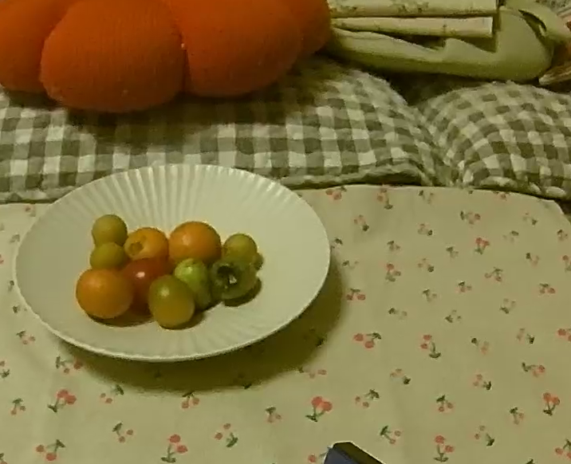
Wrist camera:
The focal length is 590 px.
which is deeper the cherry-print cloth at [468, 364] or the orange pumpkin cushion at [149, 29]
orange pumpkin cushion
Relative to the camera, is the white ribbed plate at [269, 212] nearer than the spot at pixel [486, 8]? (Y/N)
Y.
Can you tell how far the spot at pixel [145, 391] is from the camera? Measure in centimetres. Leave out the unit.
34.2
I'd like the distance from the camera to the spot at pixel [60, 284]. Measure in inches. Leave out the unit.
15.0
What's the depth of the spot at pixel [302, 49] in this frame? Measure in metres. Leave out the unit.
0.553
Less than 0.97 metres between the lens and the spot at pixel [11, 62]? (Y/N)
Y.
